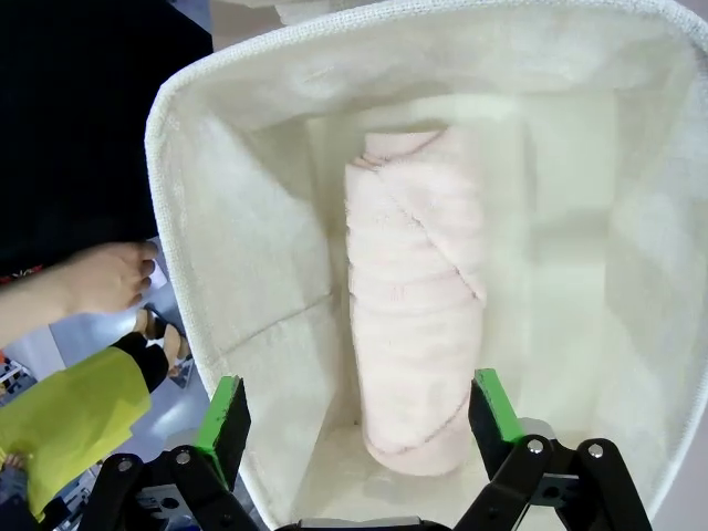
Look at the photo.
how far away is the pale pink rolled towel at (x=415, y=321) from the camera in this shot Approx. 20.4 centimetres.
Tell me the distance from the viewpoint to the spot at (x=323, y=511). Approx. 22.7 centimetres.
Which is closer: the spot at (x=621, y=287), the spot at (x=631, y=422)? The spot at (x=631, y=422).
